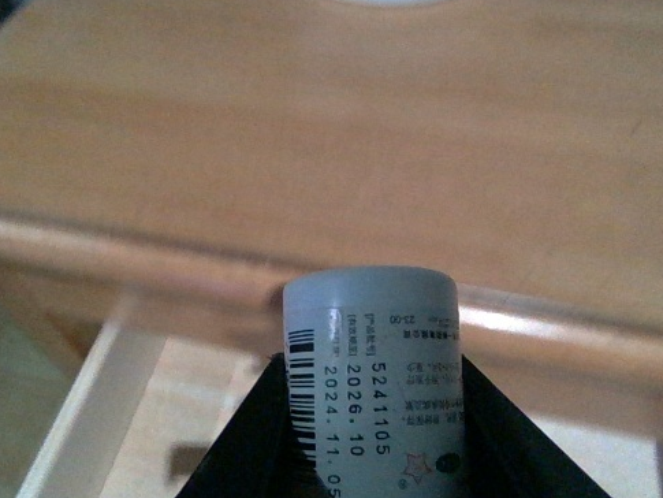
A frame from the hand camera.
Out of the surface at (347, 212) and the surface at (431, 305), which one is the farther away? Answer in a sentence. The surface at (347, 212) is the more distant one.
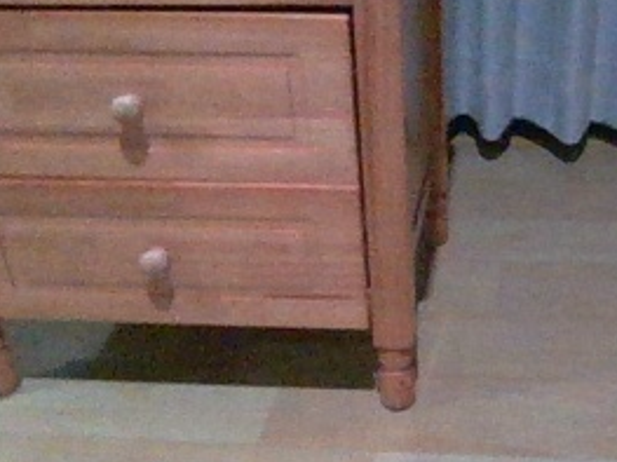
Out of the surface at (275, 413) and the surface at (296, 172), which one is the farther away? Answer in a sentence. The surface at (275, 413) is the more distant one.
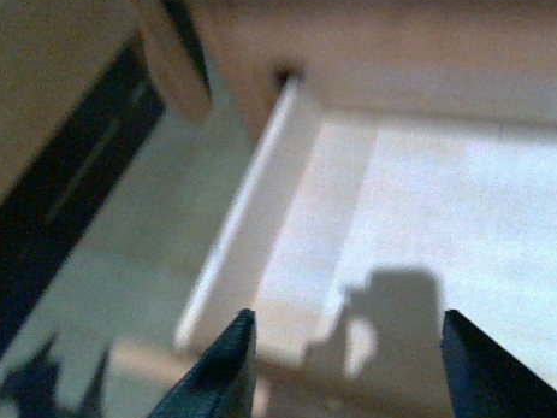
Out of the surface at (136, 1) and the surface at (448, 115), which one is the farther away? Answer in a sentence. The surface at (136, 1) is the more distant one.
